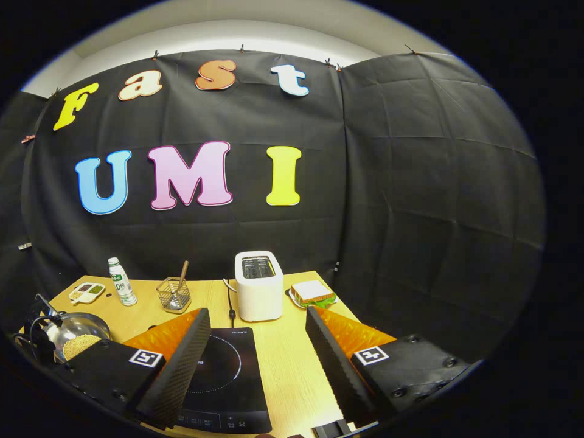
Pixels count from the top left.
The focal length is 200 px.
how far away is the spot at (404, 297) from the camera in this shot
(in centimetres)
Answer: That's 80.4 cm.
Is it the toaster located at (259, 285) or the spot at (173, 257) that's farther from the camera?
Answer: I'd go with the spot at (173, 257).
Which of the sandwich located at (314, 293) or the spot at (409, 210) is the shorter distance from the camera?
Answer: The sandwich located at (314, 293) is closer.
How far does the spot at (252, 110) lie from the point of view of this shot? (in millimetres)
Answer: Roughly 828 mm from the viewpoint.
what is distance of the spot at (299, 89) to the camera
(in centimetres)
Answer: Estimated at 88.2 cm.
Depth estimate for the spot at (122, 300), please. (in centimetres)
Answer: I'd say 43.9 cm.
